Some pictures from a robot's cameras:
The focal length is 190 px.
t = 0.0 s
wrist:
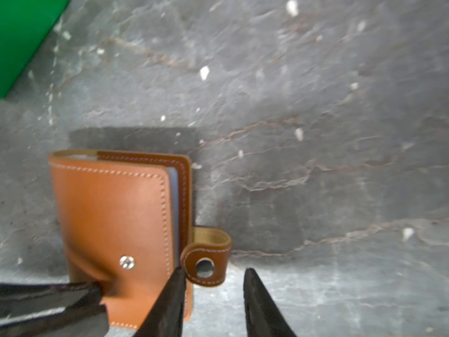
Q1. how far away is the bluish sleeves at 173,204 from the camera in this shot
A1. The camera is 0.093 metres from the bluish sleeves at 173,204.

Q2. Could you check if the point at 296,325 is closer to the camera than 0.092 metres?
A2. No

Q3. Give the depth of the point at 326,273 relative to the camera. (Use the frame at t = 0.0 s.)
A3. Depth: 0.116 metres.

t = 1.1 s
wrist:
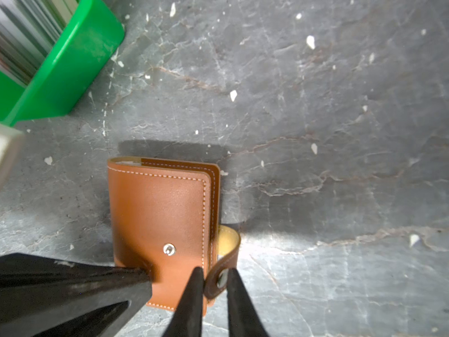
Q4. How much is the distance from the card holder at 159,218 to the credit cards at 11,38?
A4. Close to 0.113 metres.

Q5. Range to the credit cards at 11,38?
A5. 0.087 metres.

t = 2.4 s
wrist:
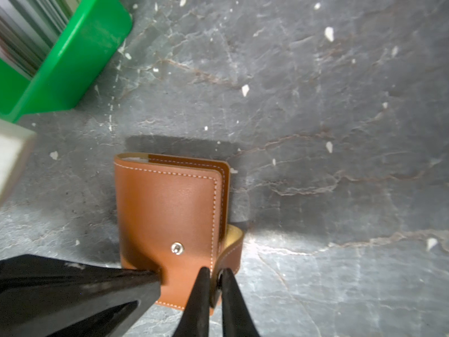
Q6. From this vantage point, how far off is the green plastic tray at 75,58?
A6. Maybe 0.100 metres.

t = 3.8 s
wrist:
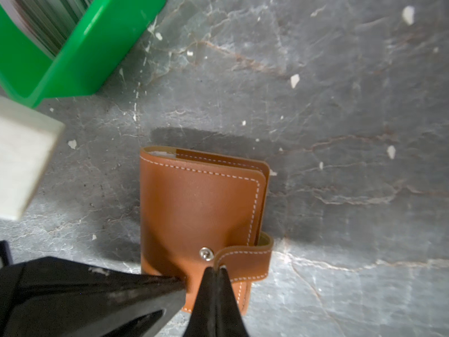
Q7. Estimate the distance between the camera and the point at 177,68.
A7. I'd estimate 0.110 metres.

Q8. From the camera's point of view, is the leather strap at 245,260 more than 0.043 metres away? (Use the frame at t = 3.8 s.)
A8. Yes

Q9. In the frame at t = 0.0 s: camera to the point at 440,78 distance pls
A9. It's about 0.094 metres away.

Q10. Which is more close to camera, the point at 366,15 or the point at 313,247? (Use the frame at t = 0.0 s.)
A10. The closer one is the point at 366,15.

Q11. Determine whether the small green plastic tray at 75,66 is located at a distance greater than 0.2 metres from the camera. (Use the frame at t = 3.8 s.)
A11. No

